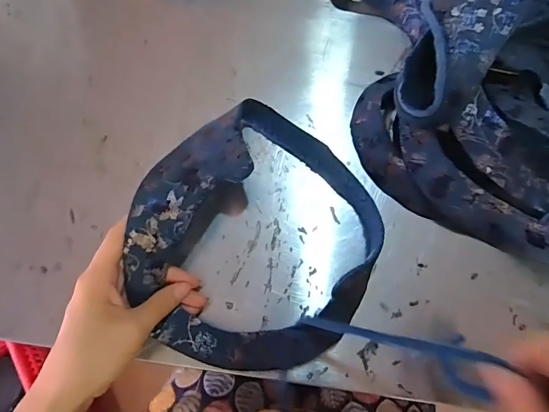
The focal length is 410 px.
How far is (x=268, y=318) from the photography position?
1.126 feet

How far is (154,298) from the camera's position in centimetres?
31.4

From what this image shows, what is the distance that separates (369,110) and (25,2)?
0.382 metres

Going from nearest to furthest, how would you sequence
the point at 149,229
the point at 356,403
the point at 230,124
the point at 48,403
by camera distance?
the point at 48,403
the point at 149,229
the point at 230,124
the point at 356,403

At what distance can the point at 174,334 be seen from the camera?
0.324 metres

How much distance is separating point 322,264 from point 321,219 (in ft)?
0.134

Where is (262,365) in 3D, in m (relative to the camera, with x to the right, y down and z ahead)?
(-0.010, 0.126, 0.320)

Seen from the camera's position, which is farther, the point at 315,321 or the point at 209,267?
the point at 209,267

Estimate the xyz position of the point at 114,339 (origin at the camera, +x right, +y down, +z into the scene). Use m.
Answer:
(-0.110, 0.092, 0.280)

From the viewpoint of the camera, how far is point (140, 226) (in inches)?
12.32

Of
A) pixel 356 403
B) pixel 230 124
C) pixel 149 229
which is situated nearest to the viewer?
pixel 149 229

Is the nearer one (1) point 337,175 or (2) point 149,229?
(2) point 149,229

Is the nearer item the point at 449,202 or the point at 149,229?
the point at 149,229

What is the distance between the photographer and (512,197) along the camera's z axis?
329 mm

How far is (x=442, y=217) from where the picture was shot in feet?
1.167

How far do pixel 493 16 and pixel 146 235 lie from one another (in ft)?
1.090

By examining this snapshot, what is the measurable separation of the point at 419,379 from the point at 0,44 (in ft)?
1.685

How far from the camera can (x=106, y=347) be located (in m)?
0.276

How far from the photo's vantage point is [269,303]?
1.137ft

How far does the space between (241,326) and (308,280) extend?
0.070 metres

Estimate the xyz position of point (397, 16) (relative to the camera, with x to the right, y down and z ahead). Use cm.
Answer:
(12.5, -19.2, 41.2)

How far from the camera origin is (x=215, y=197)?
0.371m

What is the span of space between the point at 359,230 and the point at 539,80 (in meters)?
0.195
